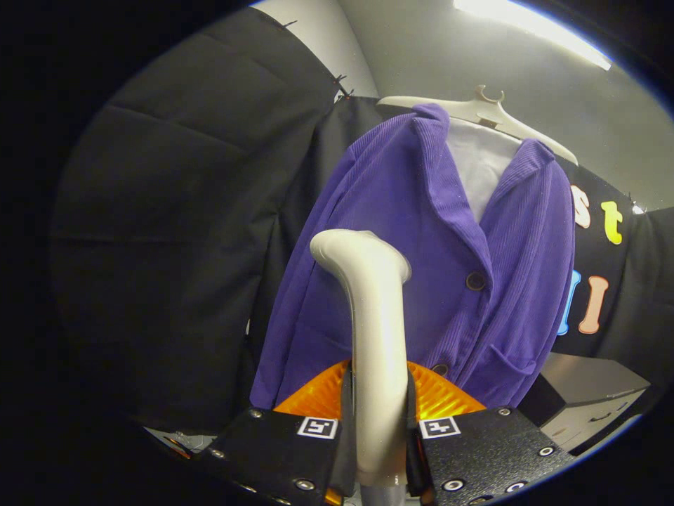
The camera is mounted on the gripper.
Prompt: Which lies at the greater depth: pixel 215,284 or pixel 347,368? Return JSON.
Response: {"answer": "pixel 215,284"}

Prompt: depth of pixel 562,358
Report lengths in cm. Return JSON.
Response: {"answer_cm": 30.1}

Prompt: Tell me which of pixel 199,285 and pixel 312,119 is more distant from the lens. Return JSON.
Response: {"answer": "pixel 312,119"}

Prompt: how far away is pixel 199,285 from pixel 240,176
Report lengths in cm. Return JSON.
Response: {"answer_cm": 42.5}

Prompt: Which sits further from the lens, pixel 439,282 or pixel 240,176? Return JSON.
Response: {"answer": "pixel 240,176"}

